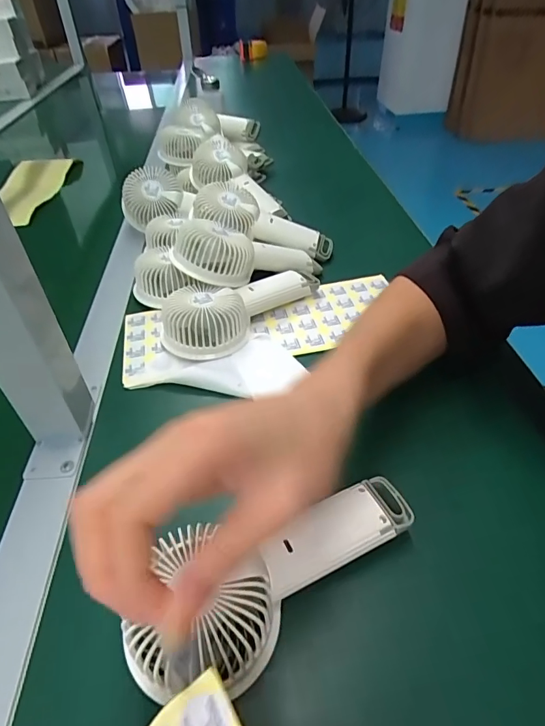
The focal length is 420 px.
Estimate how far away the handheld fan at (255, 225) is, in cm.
54.9
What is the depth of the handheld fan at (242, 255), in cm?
48.4
